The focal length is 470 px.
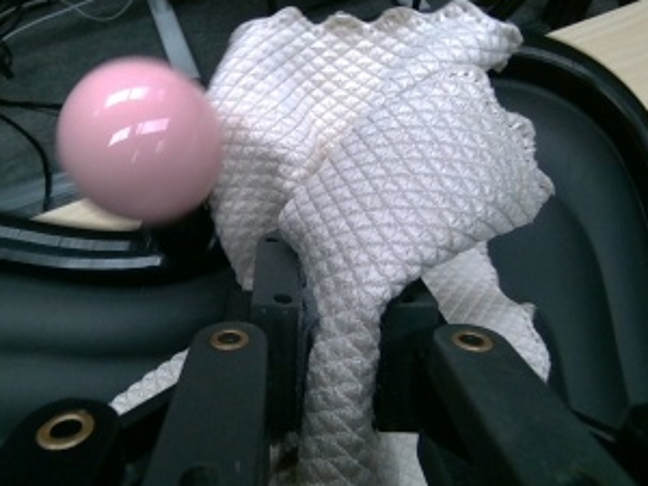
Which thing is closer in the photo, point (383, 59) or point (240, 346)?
point (240, 346)

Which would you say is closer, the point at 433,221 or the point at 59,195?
the point at 433,221

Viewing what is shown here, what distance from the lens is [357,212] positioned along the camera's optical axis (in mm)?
88

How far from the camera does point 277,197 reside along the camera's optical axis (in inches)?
4.29

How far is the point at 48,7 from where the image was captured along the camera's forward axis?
1542 mm

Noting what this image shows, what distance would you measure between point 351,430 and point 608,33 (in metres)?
0.554

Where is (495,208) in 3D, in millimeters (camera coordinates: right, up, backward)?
(32, 6, -91)

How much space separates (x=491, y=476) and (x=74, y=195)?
128.8 centimetres

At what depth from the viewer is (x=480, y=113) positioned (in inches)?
3.66

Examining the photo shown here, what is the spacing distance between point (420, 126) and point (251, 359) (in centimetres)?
5.3

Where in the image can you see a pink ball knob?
(141,137)

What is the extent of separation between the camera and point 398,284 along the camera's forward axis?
8.5cm

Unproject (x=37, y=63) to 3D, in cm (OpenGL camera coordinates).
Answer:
(-90.5, 56.8, -139.9)

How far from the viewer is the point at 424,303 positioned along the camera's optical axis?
82mm

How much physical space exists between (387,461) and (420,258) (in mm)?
37

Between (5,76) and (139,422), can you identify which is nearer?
(139,422)

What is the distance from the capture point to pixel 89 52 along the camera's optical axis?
1426mm

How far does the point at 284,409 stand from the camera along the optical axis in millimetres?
82
